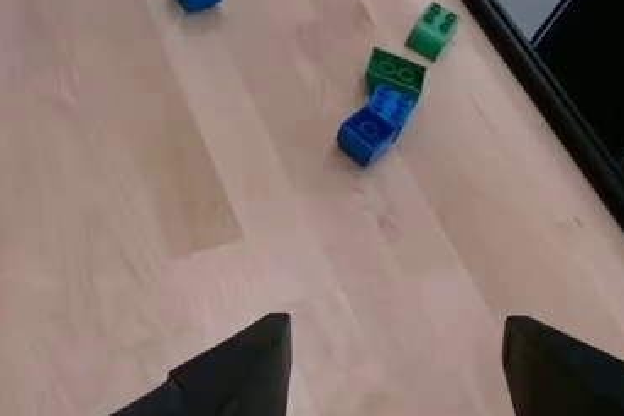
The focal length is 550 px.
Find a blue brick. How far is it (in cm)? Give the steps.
Pixel: (389, 102)
Opposite edges: (371, 100), (407, 118)
Apparent size = sqrt((407 - 371)^2 + (118 - 100)^2) = 40 px
Real size: about 3.1 cm
Distance from the camera = focal length * real size / apparent size = 550 * 3.1 / 40 = 42.6 cm
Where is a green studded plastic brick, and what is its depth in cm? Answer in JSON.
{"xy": [438, 22], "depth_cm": 49.1}
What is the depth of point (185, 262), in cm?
33.5
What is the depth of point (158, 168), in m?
0.36
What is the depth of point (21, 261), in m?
0.31
